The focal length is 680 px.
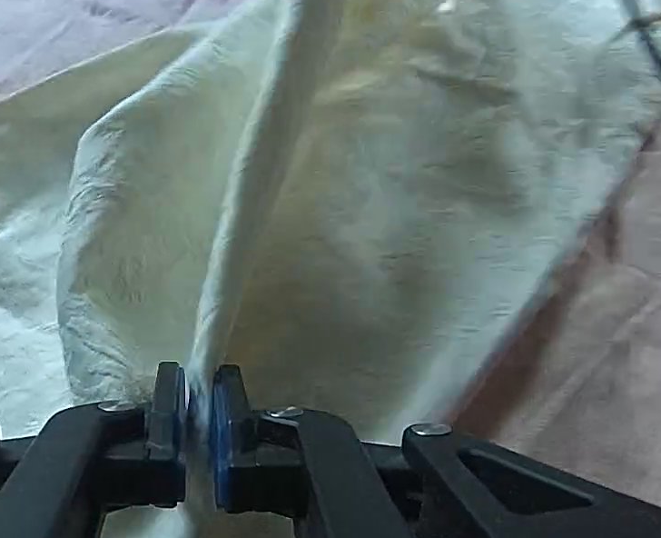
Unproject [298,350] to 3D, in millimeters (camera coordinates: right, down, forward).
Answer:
(-9, 22, 184)

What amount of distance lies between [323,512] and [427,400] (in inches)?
4.06

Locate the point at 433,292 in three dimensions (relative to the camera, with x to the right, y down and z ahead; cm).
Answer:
(3.1, 0.7, 20.1)

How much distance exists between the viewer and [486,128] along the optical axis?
0.259 metres

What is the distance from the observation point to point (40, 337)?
18.3 cm

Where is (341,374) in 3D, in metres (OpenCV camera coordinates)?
(0.003, 0.028, 0.180)

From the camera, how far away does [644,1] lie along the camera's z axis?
36.8 cm

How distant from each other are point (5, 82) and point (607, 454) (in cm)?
29.1

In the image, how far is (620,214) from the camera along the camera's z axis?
228 mm

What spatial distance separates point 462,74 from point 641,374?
0.154 meters

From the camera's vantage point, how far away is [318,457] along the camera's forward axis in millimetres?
89

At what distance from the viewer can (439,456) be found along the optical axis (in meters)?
0.089

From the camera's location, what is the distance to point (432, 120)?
0.257 m

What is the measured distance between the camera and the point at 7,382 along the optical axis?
0.171 metres

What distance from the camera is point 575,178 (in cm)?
24.1

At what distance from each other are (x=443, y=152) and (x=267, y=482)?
177 mm

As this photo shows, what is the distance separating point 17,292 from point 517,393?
15.1cm

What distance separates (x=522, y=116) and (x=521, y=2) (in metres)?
0.120
